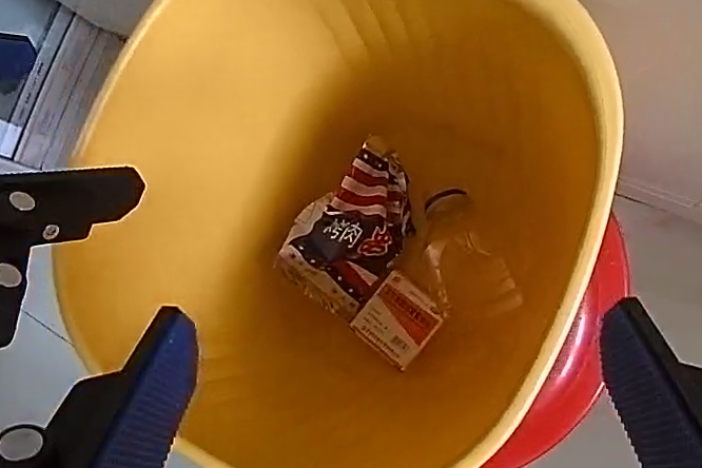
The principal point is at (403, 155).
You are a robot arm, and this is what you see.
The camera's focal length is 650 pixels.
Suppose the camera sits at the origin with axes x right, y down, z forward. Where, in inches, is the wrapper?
(-1.4, 2.2, 16.0)

